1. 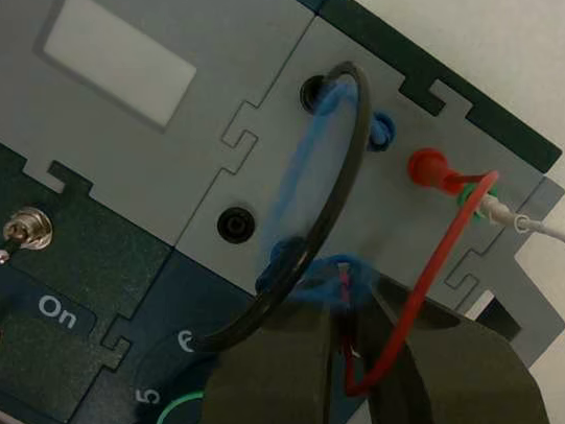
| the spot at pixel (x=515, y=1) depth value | 21.3 cm |
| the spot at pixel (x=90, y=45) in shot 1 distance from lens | 15.6 cm |
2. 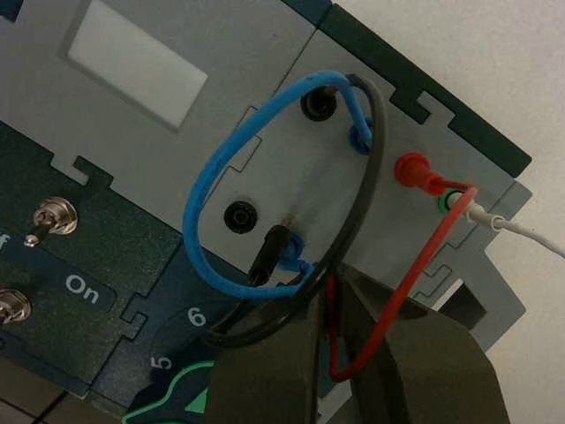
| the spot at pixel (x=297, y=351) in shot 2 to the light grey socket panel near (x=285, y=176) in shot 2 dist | 8.5 cm |
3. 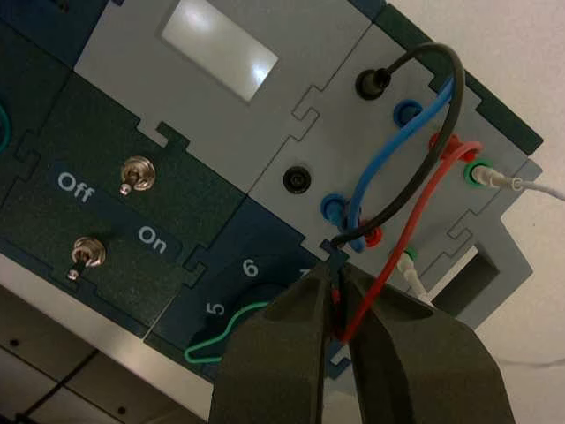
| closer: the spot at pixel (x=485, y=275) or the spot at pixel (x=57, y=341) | The spot at pixel (x=485, y=275) |
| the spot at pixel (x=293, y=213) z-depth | 19.1 cm |
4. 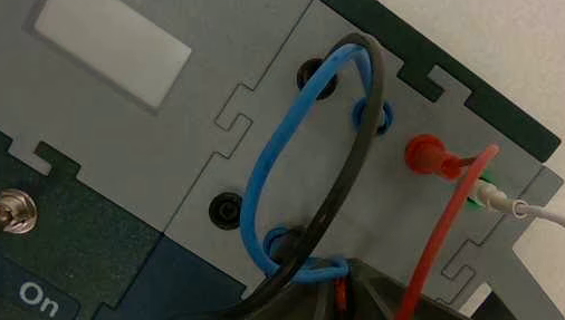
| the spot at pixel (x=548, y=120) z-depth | 24.3 cm |
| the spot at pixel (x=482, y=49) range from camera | 24.0 cm |
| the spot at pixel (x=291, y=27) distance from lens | 16.1 cm |
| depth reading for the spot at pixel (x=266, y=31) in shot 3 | 16.9 cm |
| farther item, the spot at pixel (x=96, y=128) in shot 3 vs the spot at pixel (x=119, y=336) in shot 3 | The spot at pixel (x=119, y=336) in shot 3 |
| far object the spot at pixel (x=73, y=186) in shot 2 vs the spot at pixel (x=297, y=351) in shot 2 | The spot at pixel (x=73, y=186) in shot 2 |
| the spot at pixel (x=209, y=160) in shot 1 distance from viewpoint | 16.2 cm |
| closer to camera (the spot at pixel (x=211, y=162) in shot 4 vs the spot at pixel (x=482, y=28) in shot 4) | The spot at pixel (x=211, y=162) in shot 4 |
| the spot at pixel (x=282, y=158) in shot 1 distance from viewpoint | 15.9 cm |
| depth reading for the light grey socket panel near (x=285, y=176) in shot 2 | 14.8 cm |
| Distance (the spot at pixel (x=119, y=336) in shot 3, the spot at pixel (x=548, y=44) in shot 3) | 39.2 cm |
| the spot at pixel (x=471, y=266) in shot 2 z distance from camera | 15.3 cm |
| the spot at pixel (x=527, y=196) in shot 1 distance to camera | 15.4 cm |
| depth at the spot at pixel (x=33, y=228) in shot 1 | 17.1 cm |
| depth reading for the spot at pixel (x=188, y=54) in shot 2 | 13.8 cm |
